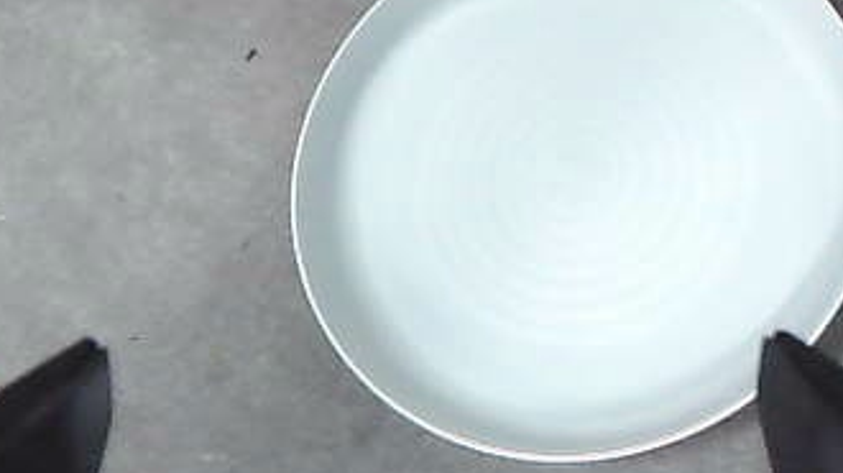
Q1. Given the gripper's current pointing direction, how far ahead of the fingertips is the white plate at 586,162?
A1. 23.3cm.

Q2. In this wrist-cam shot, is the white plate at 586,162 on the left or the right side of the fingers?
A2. Right.

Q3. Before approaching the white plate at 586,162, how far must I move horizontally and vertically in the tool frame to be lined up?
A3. 4.8cm right, 8.2cm down.

